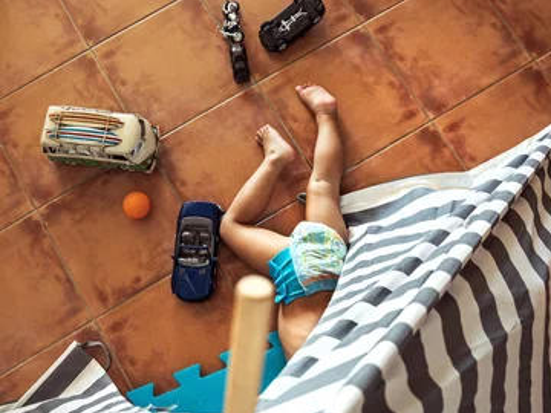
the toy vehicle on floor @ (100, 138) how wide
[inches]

4.9

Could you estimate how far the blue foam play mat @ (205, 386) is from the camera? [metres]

2.585

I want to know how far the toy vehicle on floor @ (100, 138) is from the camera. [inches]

103.1

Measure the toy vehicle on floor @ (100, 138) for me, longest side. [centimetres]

25.2

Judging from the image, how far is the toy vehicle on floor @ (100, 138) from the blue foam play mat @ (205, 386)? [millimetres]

581

